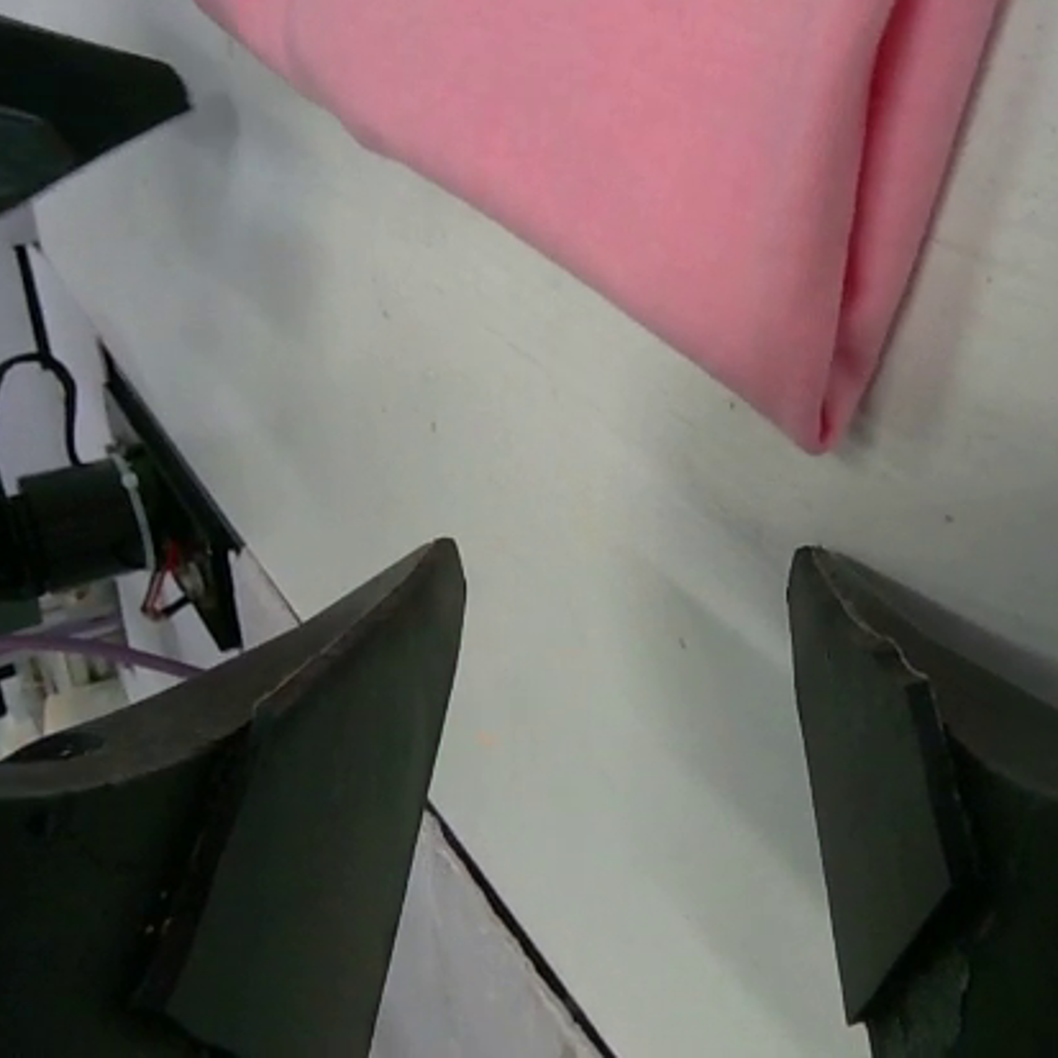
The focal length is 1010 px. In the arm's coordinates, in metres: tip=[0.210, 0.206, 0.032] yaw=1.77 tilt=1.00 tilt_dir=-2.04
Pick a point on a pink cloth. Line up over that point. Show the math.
Pink cloth: at (682, 52)
Going straight down, the gripper lands at: (732, 535)
Error right in the picture ≈ 0.003 m
Error up in the picture ≈ 0.072 m
Picture right, in the arm's axes = (cos(yaw), sin(yaw)) = (cos(1.77), sin(1.77)) = (-0.198, 0.980)
Picture up, in the arm's axes = (-sin(yaw), cos(yaw)) = (-0.980, -0.198)
Move = error right × picture right + error up × picture up = 0.003 × (-0.198, 0.980) + 0.072 × (-0.980, -0.198) = (-0.071, -0.011) m
Goal = tip + move = (0.210, 0.206) + (-0.071, -0.011) = (0.139, 0.195) m
Length of the move = √((-0.071)² + (-0.011)²) = 0.072 m
Lined up before the move (within 0.02 m)? 0.072 ≥ 0.02, so no
